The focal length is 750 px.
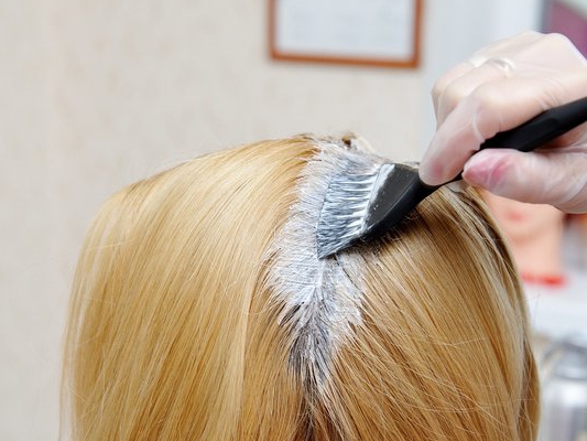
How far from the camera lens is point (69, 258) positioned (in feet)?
6.88

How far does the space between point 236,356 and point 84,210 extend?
1608 mm

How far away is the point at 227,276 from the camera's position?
57cm

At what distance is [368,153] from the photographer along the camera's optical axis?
698 mm

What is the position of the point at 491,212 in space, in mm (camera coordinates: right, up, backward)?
(176, 7, -662)

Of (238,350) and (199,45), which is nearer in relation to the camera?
(238,350)

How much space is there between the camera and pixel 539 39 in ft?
2.05

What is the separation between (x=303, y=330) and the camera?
57 cm

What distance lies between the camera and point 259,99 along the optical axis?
5.95ft

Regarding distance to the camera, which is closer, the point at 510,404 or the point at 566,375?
the point at 510,404

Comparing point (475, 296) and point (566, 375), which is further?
point (566, 375)

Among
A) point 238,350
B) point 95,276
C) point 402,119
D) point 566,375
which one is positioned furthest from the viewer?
point 402,119

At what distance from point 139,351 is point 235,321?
102 mm

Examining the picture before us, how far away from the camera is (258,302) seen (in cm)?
57

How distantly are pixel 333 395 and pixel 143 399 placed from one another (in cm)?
16

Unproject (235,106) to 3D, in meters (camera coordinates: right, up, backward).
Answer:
(-0.14, 0.28, -1.84)

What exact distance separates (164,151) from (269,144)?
1319 mm

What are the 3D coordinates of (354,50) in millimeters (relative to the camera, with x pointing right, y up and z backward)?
(138, 386, -1712)

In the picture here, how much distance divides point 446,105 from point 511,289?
178 millimetres

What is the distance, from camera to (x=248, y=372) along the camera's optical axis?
0.55 m

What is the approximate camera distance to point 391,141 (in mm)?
1706

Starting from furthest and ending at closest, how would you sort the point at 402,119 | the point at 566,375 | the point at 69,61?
the point at 69,61
the point at 402,119
the point at 566,375

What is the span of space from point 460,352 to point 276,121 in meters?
1.28
